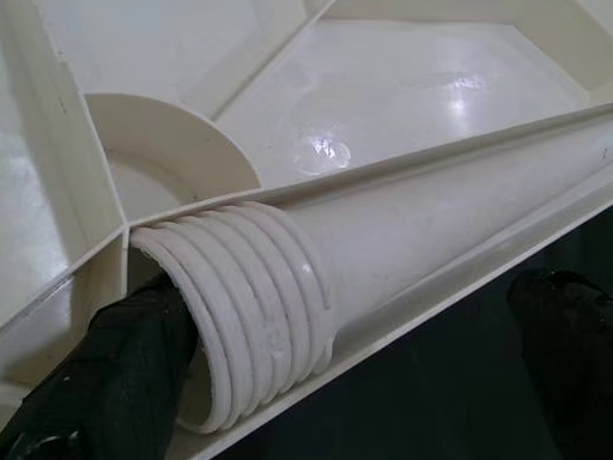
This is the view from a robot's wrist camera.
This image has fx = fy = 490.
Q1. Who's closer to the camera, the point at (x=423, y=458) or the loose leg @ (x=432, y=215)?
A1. The loose leg @ (x=432, y=215) is the nearer one.

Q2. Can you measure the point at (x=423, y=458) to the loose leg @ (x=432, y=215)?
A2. The distance is about 10 cm.

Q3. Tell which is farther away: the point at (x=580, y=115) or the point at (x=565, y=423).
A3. The point at (x=580, y=115) is further away.

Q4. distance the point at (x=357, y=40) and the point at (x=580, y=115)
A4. About 10 cm apart.

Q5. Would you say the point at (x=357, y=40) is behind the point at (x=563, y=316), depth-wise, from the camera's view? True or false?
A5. true

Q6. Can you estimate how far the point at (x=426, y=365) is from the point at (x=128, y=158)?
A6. Looks like 13 cm.

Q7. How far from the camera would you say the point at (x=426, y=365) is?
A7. 18 cm or so.

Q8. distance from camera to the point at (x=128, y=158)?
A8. Roughly 12 cm.

